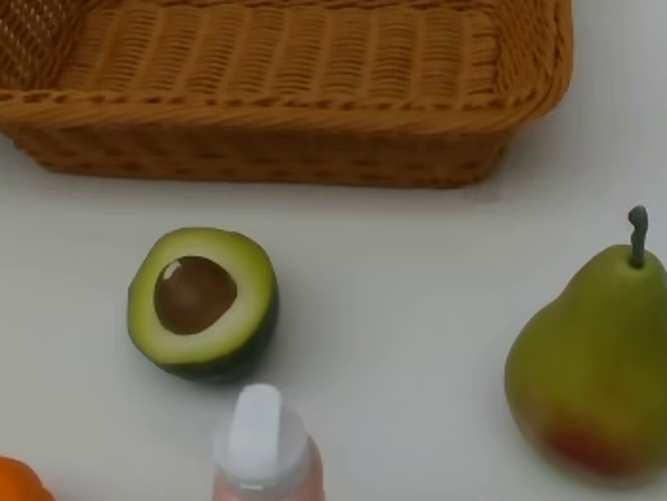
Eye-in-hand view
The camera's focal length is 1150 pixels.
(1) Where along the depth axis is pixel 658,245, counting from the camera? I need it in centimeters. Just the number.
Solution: 51.9
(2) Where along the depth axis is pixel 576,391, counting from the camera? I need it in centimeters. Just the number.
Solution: 39.3
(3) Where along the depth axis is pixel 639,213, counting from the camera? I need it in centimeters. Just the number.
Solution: 35.8
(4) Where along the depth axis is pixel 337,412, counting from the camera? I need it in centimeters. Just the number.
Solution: 47.0
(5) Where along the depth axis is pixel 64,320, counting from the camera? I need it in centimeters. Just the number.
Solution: 51.9
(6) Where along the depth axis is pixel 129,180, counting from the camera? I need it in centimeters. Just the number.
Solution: 58.2
